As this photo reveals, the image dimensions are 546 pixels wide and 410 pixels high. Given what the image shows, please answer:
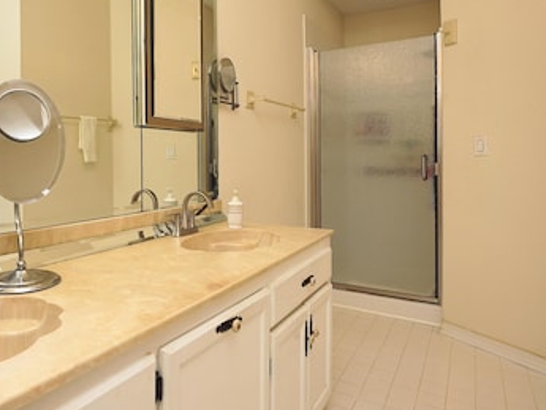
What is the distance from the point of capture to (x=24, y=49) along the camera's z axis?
101cm

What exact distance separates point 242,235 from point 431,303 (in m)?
1.67

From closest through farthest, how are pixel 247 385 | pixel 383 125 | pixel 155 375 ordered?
pixel 155 375 → pixel 247 385 → pixel 383 125

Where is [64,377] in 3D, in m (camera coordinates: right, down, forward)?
(-0.29, 0.23, 0.55)

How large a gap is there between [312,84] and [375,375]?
1911 mm

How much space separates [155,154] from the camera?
1605 millimetres

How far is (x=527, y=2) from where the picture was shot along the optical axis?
2.21 m

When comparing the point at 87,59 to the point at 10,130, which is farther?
the point at 87,59

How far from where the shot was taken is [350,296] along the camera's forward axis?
3.12 metres

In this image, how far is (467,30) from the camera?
96.7 inches

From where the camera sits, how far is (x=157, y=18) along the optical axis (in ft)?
5.01

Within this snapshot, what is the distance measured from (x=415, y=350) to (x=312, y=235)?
1255mm

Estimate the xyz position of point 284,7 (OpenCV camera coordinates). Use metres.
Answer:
(0.06, -1.28, 2.61)

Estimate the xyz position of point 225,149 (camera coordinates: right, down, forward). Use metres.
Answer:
(-0.25, -0.28, 2.03)

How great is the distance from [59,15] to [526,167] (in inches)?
89.3

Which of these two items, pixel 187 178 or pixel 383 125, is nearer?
pixel 187 178

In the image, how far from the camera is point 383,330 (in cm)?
278

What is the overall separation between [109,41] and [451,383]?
210 centimetres

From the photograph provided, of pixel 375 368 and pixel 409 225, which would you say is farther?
pixel 409 225

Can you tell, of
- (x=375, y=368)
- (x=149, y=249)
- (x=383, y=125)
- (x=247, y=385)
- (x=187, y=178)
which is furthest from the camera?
(x=383, y=125)

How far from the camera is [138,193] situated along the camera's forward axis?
1517 mm

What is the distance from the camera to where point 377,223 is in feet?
10.0

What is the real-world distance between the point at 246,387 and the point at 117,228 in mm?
658
